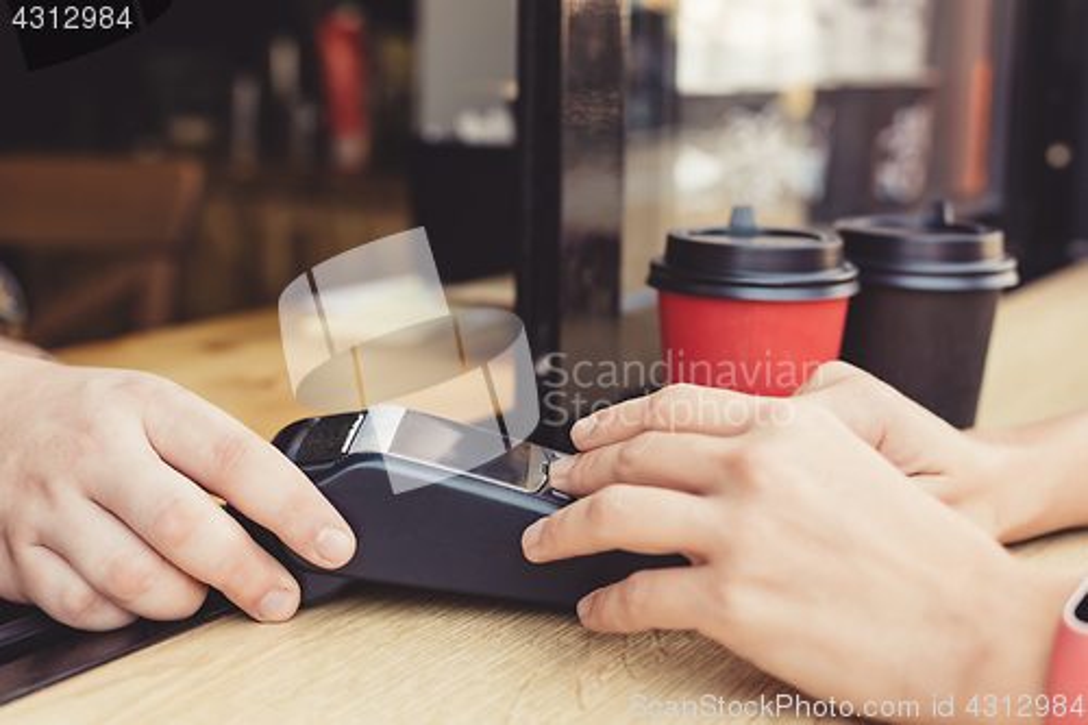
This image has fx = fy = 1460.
What's the minimum gripper opening that fits around the red paper cup seen at (751, 305)? (in m) Close to 0.082 m.
how wide the takeaway coffee cup seen at (925, 305) is? (in m) I'd say 0.090 m.
If you measured the black plastic lid seen at (753, 264) with a tape, what would you get along its longest side? (in m) I'd put the black plastic lid seen at (753, 264) at 0.084 m.
Which is the more distant of the black payment terminal and the black plastic lid seen at (753, 264)? The black plastic lid is further away.
